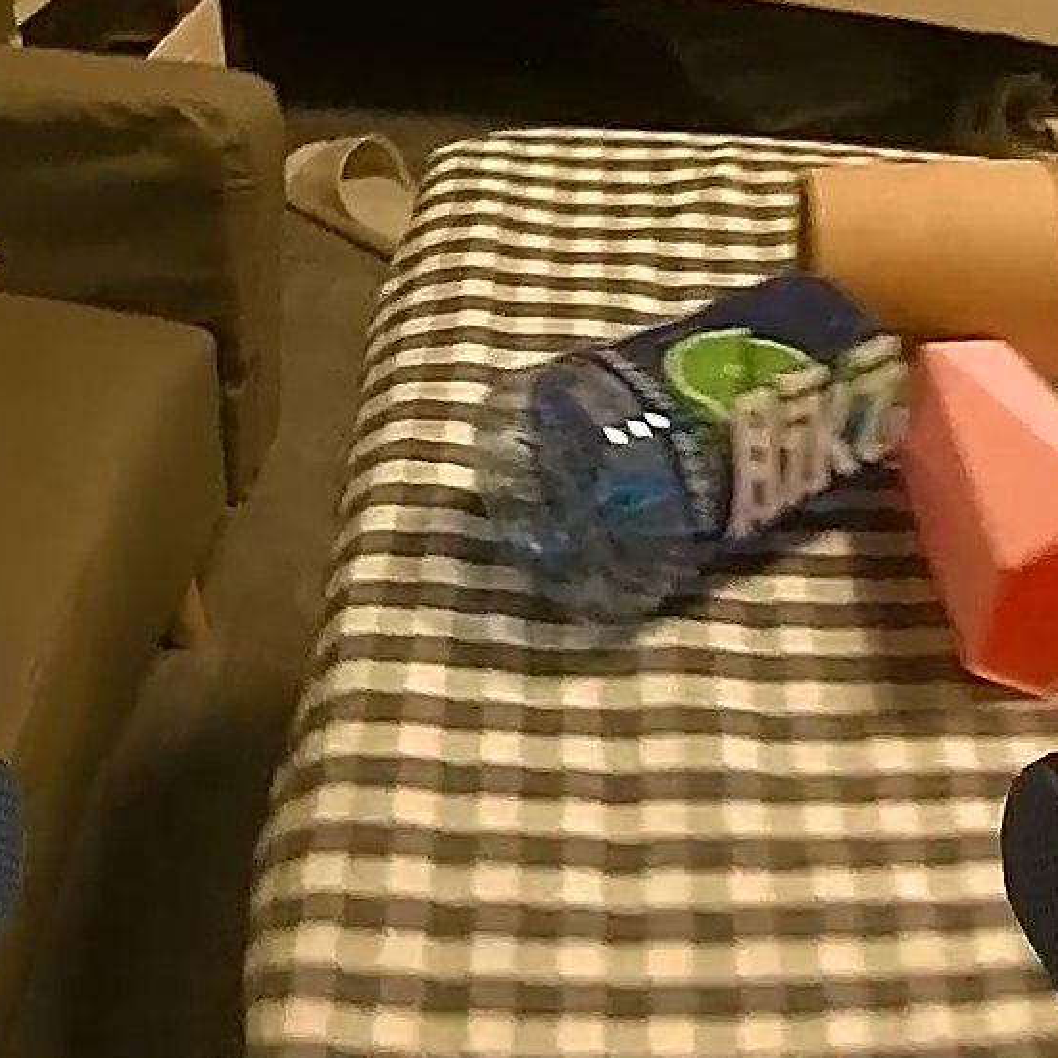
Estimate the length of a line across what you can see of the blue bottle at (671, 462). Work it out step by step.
Physical size ≈ 12.7 cm
Edges: (487, 532), (906, 374)
Apparent size = sqrt((906 - 487)^2 + (532 - 374)^2) = 448 px
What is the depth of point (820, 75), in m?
1.632
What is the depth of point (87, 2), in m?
1.178
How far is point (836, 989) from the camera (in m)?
0.243
